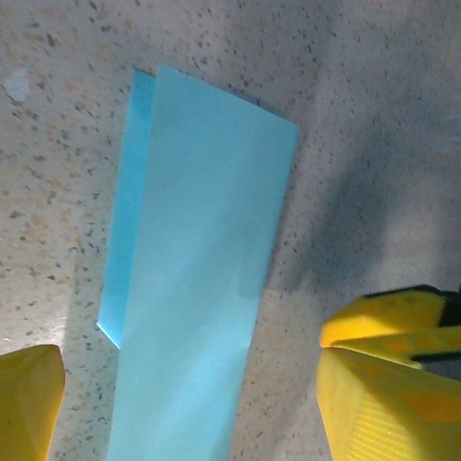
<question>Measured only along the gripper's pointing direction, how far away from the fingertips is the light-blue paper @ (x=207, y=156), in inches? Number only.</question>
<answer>4.1</answer>
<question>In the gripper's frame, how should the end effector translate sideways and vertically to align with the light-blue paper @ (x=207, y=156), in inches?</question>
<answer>0.3 right, then 1.0 up</answer>
